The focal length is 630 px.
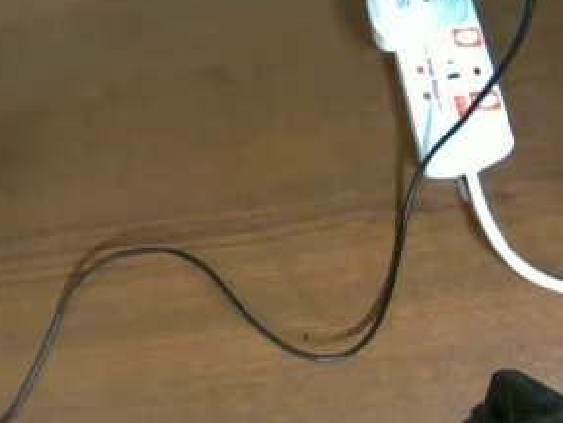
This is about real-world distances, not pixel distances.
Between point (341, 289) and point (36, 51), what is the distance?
37.2cm

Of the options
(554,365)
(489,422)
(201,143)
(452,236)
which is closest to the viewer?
(489,422)

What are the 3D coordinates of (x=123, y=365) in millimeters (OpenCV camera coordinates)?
(-126, 122, 498)

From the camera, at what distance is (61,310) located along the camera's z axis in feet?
1.69

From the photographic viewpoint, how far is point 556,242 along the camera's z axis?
0.48 metres

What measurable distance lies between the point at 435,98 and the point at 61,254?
1.083 feet

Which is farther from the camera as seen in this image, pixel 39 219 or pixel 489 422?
pixel 39 219

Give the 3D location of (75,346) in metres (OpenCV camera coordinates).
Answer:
(-0.169, 0.110, 0.506)

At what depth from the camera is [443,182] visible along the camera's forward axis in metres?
0.50

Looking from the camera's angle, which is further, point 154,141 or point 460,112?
point 154,141

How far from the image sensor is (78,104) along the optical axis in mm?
568

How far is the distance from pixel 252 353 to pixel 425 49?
269 millimetres

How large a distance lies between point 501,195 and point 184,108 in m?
0.26

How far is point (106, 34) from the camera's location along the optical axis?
0.58 metres

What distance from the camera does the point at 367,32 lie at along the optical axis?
546mm

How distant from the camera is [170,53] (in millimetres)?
568

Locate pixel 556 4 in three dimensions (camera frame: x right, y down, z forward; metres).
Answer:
(0.216, -0.165, 0.529)

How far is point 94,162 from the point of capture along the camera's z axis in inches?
21.61

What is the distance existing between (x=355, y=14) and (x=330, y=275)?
227 millimetres

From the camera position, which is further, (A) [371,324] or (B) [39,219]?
(B) [39,219]

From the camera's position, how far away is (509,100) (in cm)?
51.3

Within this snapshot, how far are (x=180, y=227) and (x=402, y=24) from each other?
0.23 m

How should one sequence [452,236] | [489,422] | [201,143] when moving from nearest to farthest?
[489,422] → [452,236] → [201,143]
